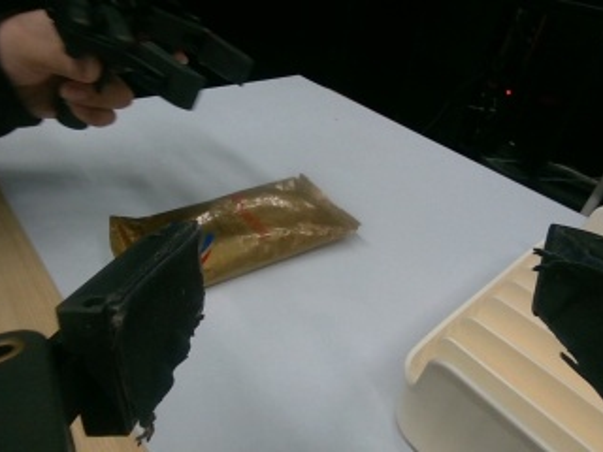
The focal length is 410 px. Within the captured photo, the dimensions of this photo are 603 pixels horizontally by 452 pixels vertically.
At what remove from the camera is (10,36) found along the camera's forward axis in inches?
11.62

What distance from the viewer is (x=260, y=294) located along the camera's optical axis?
1.056 feet

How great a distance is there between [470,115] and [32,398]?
1931 mm

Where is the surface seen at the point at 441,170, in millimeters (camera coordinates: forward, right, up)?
(519, 182, 72)

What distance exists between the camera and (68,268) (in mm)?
326

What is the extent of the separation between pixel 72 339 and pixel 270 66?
157.5cm

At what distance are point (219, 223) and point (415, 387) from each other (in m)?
0.211

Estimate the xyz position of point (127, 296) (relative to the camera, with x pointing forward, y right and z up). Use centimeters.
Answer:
(6.7, -2.8, -1.1)

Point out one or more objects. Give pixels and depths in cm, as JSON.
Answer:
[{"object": "tray", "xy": [494, 358], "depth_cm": 22.0}, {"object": "packet", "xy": [249, 226], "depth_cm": 35.0}]

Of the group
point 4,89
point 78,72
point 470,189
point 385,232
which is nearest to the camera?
point 78,72

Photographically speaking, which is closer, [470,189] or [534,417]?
[534,417]

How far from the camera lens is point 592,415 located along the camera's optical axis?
7.70 inches

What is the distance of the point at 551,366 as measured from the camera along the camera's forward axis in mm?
218

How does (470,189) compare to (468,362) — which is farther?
(470,189)

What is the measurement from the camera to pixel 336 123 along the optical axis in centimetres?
60.6

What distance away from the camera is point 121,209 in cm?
39.2

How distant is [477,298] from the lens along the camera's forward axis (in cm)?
26.2

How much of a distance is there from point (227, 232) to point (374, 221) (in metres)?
0.155
